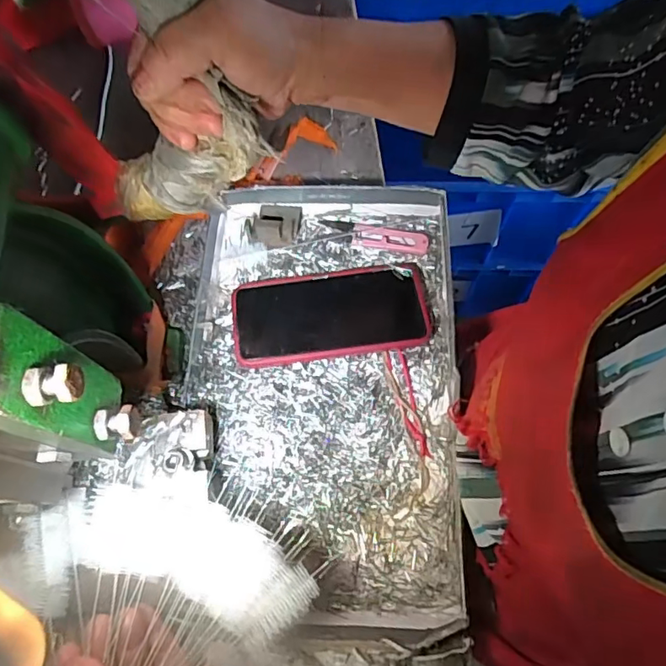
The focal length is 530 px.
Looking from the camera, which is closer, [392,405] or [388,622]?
[388,622]

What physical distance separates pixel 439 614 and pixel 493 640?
0.203 feet

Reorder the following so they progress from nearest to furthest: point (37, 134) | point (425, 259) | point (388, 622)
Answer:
point (37, 134), point (388, 622), point (425, 259)

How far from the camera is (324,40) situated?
285 mm

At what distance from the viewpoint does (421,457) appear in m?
0.414

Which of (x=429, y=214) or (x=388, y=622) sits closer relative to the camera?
(x=388, y=622)

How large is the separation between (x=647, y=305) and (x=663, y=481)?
74 mm

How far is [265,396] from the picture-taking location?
0.420m

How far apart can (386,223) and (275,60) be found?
24.9cm

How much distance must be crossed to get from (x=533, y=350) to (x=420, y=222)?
208 millimetres

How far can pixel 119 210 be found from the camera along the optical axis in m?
0.373

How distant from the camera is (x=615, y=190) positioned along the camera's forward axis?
0.288 metres

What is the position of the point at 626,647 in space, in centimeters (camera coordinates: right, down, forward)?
(13.0, 13.9, 23.5)

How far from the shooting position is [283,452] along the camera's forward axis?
40.7 cm

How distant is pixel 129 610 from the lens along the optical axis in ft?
0.956

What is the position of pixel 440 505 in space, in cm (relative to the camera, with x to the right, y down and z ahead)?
(8.2, 13.1, 40.2)

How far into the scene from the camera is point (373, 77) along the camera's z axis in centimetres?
30.9

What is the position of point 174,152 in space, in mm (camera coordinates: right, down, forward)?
(-97, -111, 323)

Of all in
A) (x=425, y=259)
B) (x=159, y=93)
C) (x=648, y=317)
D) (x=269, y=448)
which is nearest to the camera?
(x=648, y=317)

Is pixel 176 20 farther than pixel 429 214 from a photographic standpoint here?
No

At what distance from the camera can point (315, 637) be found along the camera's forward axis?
1.138ft

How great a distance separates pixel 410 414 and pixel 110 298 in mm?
251

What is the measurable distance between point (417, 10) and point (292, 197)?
1.903 ft
